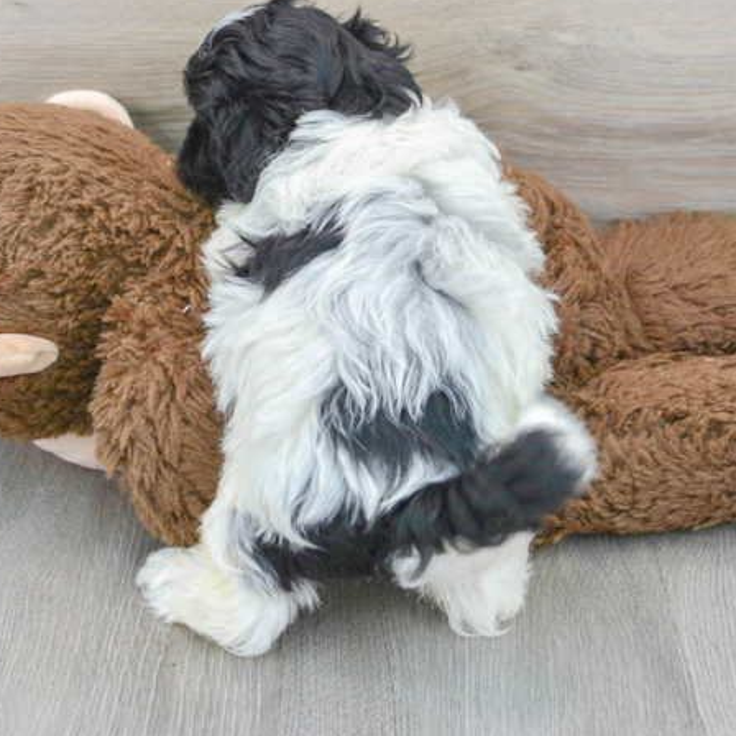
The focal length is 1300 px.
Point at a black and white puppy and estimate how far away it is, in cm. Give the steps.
Pixel: (360, 340)
Edge pixels: (326, 15), (395, 582)
Apparent span = sqrt((395 - 326)^2 + (582 - 15)^2) = 571 px
Physical span ≈ 27.1 cm
Distance from the camera = focal length * physical span / apparent span = 1300 * 27.1 / 571 = 61.7 cm
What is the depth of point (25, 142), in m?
0.68
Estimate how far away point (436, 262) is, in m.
0.61
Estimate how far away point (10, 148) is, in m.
0.68
